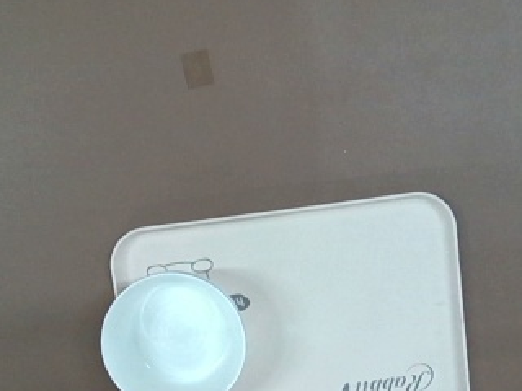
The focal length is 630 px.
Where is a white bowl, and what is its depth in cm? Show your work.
Location: (173, 329)
Edges: (101, 342), (245, 342)
Span in pixels = 245 - 101 = 144 px
True span ~ 12.1 cm
Distance = focal length * true span / span in pixels = 630 * 12.1 / 144 = 52.9 cm
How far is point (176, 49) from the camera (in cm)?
54.1
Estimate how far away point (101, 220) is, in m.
0.564
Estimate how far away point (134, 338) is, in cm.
55.4
